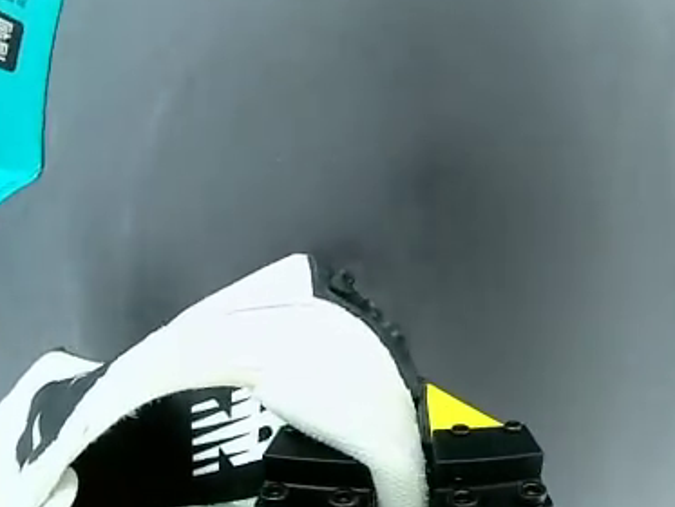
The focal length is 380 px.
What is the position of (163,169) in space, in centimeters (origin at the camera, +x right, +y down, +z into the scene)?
(-13.2, -6.1, 26.2)

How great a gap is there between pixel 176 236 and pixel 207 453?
0.184 metres

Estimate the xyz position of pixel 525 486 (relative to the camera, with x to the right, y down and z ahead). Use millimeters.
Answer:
(38, 51, 64)

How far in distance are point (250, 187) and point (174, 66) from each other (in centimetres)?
12.3

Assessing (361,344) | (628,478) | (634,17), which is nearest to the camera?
(361,344)

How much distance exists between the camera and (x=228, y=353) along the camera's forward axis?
96mm

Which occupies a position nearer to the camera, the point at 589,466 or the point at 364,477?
the point at 364,477

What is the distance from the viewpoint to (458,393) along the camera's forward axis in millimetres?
242

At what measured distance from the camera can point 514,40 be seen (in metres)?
0.214

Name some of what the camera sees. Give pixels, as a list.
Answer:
- white shoe (192,406)

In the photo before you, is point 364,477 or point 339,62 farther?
point 339,62

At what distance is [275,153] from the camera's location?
0.810 feet

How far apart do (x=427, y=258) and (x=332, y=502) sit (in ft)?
0.607

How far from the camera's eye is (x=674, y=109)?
194 millimetres

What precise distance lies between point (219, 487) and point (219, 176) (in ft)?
0.657

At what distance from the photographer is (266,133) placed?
24.7cm

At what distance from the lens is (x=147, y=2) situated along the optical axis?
256 mm

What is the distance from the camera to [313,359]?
0.303 ft
